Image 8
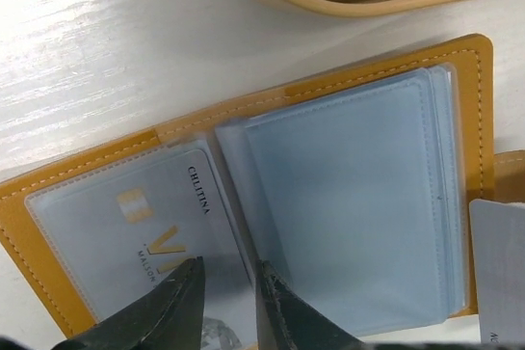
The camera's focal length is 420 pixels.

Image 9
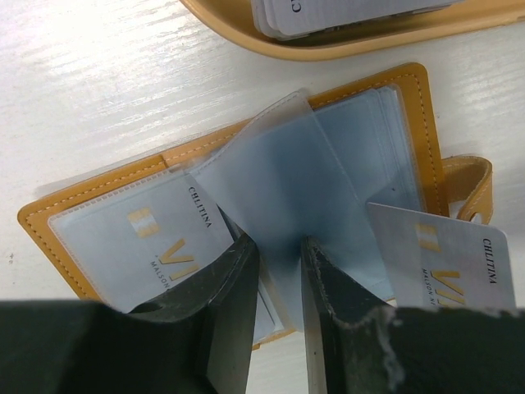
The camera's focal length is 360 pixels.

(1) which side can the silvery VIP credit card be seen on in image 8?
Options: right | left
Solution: left
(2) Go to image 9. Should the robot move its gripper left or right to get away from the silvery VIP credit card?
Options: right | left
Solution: left
